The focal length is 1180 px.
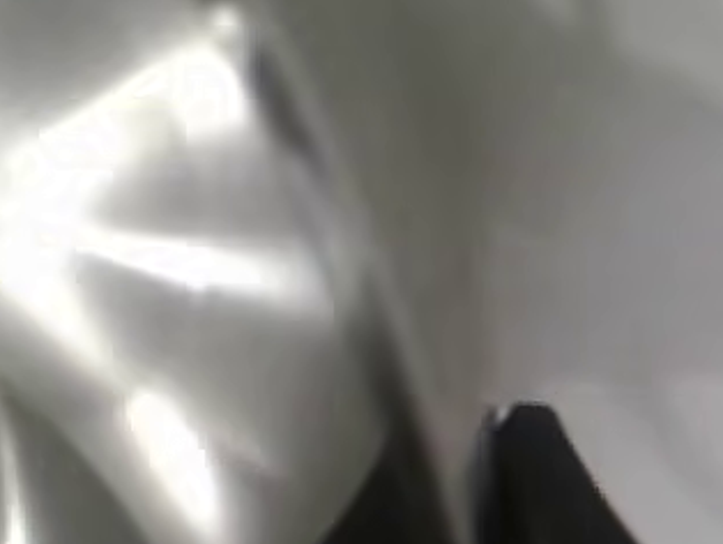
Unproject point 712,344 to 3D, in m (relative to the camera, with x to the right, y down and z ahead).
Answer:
(0.053, 0.011, 0.177)

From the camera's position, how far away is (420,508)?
100mm

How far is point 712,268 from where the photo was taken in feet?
0.571

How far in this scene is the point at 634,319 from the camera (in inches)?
7.19

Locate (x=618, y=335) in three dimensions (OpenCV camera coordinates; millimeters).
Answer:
(40, 10, 185)

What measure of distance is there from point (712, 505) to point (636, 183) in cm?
5.2

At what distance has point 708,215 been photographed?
17.2cm

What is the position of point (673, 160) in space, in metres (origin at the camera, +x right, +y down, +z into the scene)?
(0.047, -0.017, 0.173)

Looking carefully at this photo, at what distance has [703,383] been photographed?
0.590 ft

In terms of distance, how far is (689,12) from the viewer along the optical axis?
0.166m

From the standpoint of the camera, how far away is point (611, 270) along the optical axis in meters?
0.183

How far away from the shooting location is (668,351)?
0.181m

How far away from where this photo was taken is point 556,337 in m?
0.189
